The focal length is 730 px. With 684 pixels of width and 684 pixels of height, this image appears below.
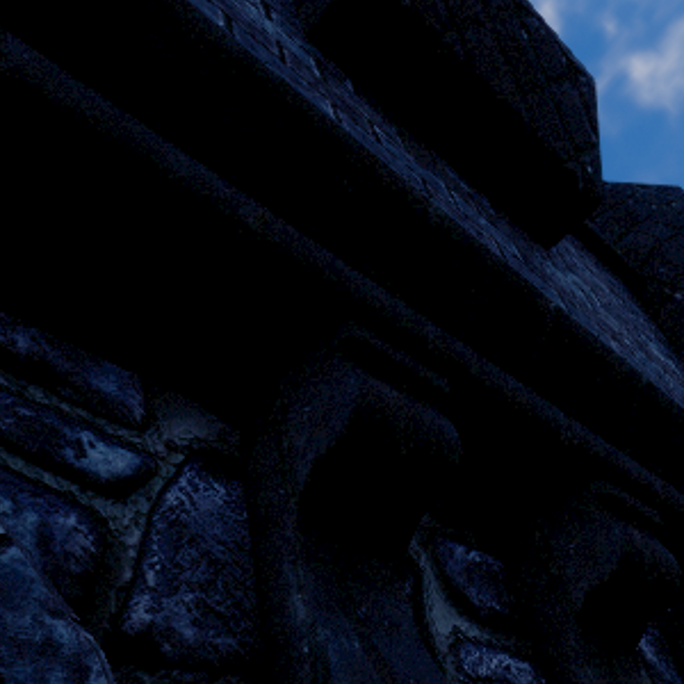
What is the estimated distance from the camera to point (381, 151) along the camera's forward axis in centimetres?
225

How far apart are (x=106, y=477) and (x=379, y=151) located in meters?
1.33

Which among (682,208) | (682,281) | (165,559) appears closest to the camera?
(165,559)

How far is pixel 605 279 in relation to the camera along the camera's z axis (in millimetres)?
4022

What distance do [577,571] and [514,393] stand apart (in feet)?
1.82

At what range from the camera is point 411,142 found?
2.66 meters

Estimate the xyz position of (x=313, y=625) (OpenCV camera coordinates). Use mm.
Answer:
(-49, 498, 1210)

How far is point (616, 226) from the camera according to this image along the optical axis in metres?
5.06

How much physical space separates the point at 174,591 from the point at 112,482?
235 millimetres

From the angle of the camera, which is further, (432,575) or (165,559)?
(432,575)

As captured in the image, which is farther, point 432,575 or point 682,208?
point 682,208

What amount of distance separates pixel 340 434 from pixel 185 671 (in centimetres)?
52

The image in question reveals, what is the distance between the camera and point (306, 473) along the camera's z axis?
1414 mm

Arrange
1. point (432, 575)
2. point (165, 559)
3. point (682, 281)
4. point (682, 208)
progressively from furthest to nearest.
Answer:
point (682, 208)
point (682, 281)
point (432, 575)
point (165, 559)

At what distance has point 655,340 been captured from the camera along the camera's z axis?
3.88 m

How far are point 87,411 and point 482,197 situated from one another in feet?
6.55

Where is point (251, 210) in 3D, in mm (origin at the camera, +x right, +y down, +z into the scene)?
(-178, -239, 1451)

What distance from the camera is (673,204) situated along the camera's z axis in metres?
5.22

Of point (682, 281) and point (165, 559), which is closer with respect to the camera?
point (165, 559)

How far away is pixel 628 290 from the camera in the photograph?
4425 mm

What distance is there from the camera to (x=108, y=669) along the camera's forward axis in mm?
947

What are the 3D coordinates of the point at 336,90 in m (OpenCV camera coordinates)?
(-0.03, -0.73, 2.35)

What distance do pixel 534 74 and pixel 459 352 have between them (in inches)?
66.1
